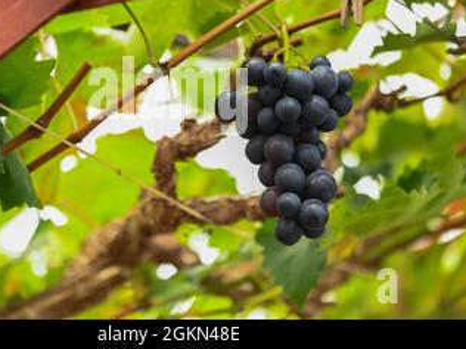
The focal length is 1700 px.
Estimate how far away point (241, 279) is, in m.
1.861
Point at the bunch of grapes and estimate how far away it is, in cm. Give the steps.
Location: (291, 139)
Edges: (280, 62), (298, 240)
Span in pixels = sqrt((298 - 280)^2 + (240 - 62)^2) = 179 px
Real span: about 12.6 cm
Depth = focal length * real span / span in pixels = 1700 * 12.6 / 179 = 119.7 cm
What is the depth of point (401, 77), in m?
1.879
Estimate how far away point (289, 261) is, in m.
1.539
